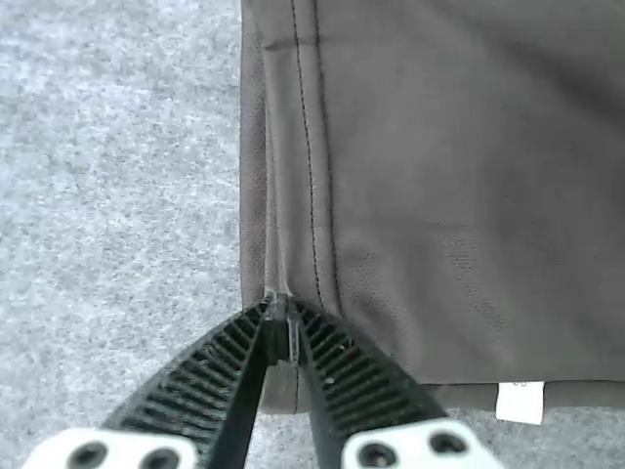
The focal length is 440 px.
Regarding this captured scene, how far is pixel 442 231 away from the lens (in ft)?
0.468

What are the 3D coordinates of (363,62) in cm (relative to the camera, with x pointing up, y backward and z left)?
(5.4, -14.3, -2.0)

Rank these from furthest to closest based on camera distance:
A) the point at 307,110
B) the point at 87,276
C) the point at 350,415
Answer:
the point at 87,276
the point at 307,110
the point at 350,415

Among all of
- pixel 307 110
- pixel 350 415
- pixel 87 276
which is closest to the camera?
pixel 350 415

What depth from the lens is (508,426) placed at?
15.8cm

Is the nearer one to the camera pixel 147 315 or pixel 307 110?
pixel 307 110

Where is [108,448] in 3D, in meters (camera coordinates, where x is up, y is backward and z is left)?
(-0.035, -0.072, 0.031)

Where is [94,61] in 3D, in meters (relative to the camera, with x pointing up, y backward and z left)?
(0.057, -0.151, 0.070)

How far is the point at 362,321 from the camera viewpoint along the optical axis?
0.478ft

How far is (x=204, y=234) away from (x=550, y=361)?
0.411 feet

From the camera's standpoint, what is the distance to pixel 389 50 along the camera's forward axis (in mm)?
144

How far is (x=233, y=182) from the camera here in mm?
153

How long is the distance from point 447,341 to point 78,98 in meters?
0.148

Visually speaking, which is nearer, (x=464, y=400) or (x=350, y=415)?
(x=350, y=415)

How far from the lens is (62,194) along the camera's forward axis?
15.7 centimetres

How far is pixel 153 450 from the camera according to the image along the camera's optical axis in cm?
7.2

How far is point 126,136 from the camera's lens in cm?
15.3

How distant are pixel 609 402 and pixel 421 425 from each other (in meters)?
0.116

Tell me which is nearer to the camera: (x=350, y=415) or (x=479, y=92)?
(x=350, y=415)

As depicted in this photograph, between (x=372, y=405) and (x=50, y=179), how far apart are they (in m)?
0.134

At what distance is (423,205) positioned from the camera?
0.142m

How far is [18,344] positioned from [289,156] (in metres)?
0.123
